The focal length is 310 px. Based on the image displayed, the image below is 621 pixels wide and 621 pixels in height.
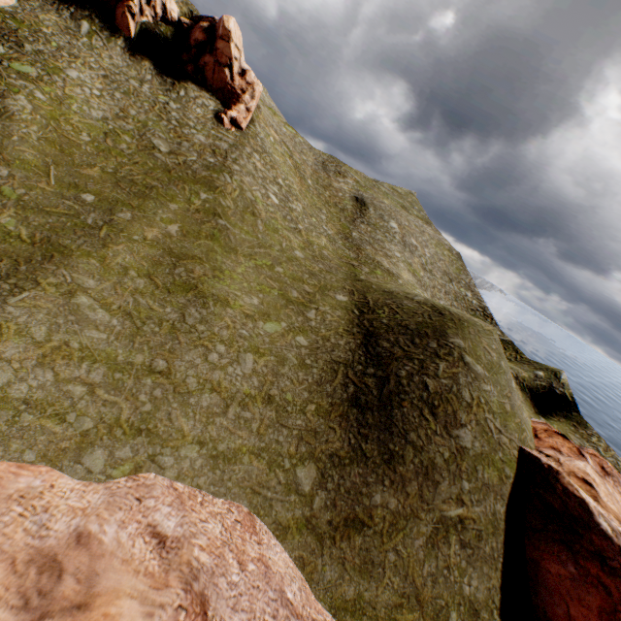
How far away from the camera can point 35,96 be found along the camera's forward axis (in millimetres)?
24078

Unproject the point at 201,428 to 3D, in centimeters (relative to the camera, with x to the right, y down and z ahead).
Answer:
(-577, 624, 1642)

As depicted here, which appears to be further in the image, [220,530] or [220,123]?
[220,123]

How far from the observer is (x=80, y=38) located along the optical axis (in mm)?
30953

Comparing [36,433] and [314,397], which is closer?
[36,433]

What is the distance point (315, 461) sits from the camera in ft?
59.1

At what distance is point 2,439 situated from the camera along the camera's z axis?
40.1ft

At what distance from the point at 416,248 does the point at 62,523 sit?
169 feet

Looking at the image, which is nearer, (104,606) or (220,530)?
(104,606)

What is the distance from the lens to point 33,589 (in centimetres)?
1020

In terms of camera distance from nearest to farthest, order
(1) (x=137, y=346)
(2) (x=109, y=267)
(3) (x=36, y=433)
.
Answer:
1. (3) (x=36, y=433)
2. (1) (x=137, y=346)
3. (2) (x=109, y=267)

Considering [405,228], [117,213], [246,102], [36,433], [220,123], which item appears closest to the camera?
[36,433]

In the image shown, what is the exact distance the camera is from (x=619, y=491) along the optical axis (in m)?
23.5

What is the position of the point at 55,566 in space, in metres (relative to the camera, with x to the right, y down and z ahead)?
(-8.72, 8.76, 10.63)

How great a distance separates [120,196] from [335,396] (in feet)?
71.0

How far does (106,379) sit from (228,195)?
20247 mm

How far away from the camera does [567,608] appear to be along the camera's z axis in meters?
17.5

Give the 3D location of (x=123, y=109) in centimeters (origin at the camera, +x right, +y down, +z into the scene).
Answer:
(-1801, -1941, 2994)

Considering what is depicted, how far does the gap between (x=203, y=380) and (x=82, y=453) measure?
618cm

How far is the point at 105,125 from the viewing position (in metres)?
27.5

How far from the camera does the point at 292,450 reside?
59.0ft

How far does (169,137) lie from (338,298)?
23.2m

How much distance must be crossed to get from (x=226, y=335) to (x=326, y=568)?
44.8ft
